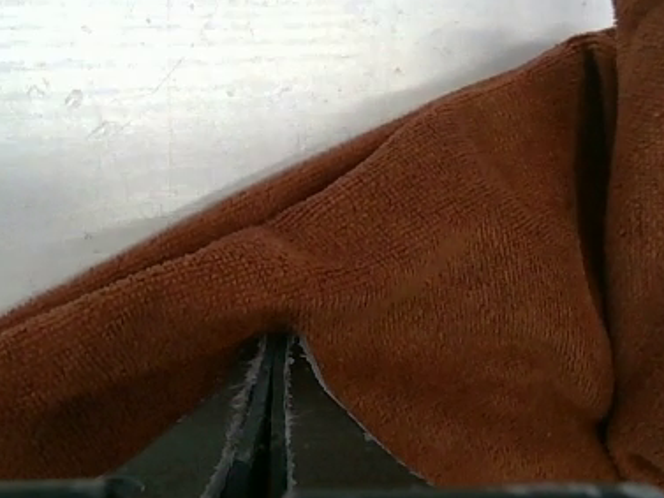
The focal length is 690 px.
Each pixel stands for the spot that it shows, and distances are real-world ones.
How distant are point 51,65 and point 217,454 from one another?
0.089 metres

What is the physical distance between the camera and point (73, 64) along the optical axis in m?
0.135

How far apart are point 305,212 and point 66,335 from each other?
0.057 metres

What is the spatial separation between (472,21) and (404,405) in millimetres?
101

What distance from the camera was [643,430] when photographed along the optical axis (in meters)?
0.189

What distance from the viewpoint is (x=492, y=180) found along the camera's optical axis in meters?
0.179

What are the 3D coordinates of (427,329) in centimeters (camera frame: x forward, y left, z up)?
(17.2, -2.4, -2.0)

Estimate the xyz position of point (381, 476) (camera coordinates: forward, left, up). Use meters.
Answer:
(0.077, -0.005, -0.025)

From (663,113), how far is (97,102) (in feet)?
0.426

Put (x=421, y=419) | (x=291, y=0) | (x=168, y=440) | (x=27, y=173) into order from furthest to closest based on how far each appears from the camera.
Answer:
(x=421, y=419) > (x=291, y=0) > (x=27, y=173) > (x=168, y=440)

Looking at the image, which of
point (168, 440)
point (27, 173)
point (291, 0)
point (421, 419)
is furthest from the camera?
point (421, 419)

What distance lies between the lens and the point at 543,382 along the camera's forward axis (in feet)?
0.625

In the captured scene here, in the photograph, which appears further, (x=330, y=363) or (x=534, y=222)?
(x=534, y=222)

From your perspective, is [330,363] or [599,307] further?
[599,307]

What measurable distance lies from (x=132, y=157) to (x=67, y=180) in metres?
0.014

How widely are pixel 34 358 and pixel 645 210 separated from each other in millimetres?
147

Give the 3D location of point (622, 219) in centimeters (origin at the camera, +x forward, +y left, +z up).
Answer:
(18.1, -7.6, 0.8)

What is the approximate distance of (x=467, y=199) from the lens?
0.175 metres

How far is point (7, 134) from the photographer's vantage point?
13.1 centimetres

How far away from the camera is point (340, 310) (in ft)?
0.521

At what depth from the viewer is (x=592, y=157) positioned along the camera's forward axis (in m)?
0.193

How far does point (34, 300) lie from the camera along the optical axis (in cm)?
13.6

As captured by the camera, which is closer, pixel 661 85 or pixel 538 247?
pixel 661 85
